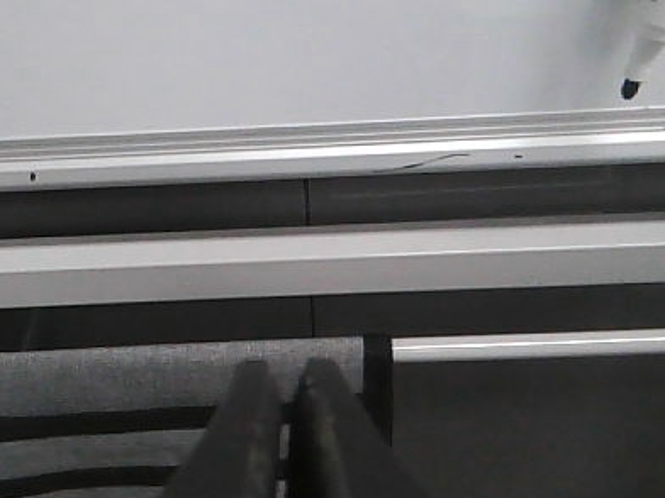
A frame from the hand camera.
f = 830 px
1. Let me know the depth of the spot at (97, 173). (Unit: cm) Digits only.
29.8
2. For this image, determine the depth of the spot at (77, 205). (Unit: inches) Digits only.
12.5
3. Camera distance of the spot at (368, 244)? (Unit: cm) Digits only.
32.5
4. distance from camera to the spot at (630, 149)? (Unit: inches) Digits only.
11.5
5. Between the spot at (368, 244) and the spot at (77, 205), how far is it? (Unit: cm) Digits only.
11.3
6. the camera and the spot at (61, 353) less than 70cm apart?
yes
